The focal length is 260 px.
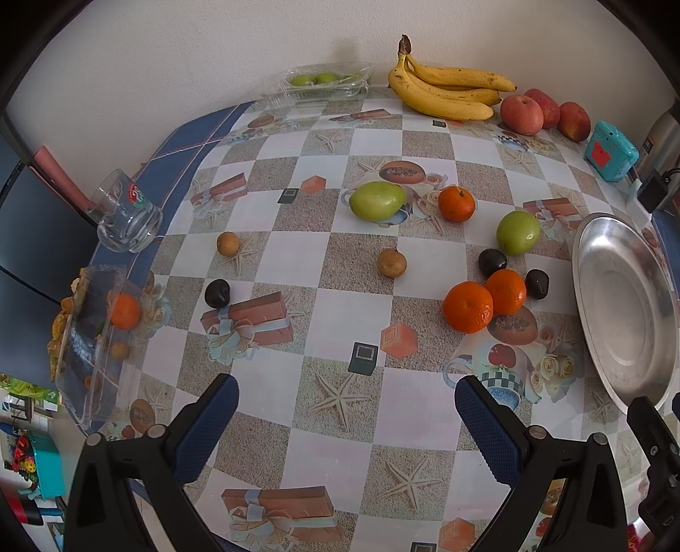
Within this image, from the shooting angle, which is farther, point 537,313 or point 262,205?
point 262,205

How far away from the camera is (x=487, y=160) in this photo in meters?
0.261

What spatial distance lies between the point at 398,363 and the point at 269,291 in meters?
0.133

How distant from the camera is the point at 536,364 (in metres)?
0.175

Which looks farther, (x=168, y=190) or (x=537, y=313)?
(x=168, y=190)

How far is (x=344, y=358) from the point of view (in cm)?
20.6

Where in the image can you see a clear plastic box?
[96,336]

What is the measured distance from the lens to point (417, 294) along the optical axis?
0.217 m

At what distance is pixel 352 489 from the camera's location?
163mm

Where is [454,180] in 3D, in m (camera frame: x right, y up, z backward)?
(0.127, 0.135, -0.258)

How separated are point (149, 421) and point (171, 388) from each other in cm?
5.6

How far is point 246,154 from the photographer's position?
0.327 meters

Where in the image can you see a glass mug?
[128,215]

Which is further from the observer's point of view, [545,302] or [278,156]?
[278,156]

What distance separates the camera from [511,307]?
0.178m

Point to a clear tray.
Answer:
(327, 81)

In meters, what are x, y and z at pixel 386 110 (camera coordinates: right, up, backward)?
(0.067, 0.301, -0.335)

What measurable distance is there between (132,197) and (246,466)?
0.361 m

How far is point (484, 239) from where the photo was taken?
0.227 meters

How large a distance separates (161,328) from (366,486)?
0.266m
